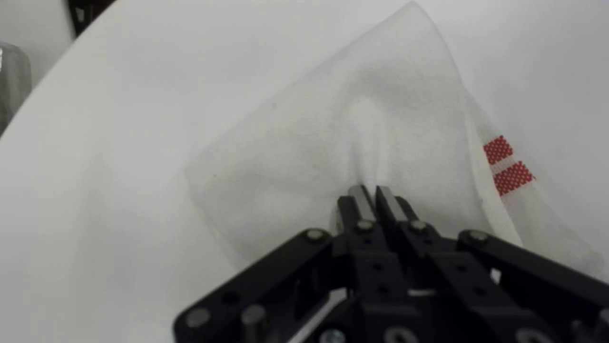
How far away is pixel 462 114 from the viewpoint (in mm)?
168

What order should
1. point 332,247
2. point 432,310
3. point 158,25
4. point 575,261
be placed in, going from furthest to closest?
point 158,25
point 575,261
point 332,247
point 432,310

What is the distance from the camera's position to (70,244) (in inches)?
9.82

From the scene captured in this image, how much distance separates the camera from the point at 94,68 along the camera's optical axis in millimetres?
247

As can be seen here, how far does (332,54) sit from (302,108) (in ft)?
0.159

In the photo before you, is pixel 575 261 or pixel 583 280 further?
pixel 575 261

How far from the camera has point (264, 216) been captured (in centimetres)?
18.3

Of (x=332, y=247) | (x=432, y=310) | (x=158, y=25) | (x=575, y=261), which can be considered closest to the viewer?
(x=432, y=310)

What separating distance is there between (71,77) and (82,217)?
0.101 metres

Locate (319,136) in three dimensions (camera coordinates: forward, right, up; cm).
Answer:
(17.4, 0.7, 1.8)

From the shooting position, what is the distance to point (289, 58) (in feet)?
0.692

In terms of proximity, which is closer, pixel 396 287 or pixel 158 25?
pixel 396 287

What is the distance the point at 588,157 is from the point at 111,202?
0.930 ft

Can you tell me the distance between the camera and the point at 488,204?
0.554 ft

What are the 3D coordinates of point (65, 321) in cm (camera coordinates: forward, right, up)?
(24.9, -17.1, -10.6)

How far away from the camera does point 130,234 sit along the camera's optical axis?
23.7cm

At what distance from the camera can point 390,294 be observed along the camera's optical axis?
3.44 inches

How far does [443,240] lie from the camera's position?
12.3 centimetres

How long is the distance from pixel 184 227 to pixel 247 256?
0.204 ft

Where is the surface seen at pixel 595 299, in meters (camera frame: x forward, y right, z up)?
(0.095, 0.079, -0.034)

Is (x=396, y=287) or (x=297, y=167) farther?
(x=297, y=167)

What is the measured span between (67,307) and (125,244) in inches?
2.65

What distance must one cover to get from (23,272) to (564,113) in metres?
0.365
